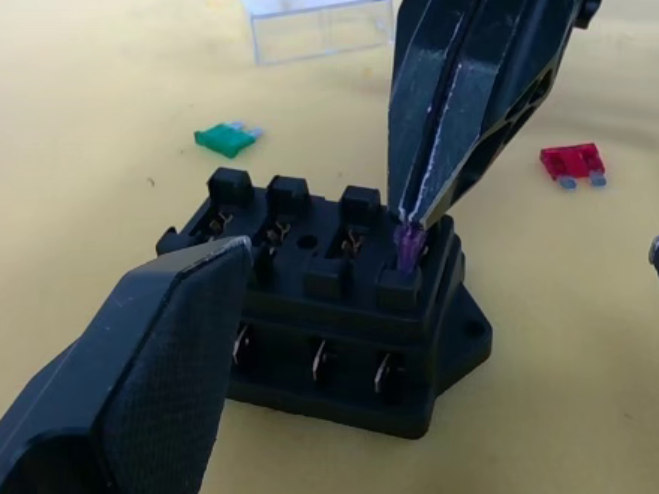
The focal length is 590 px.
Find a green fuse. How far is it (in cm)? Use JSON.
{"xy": [228, 139], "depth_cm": 22.4}
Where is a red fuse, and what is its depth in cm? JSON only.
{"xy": [568, 165], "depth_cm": 20.4}
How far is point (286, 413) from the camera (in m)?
0.138
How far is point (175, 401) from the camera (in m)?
0.070
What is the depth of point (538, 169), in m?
0.207
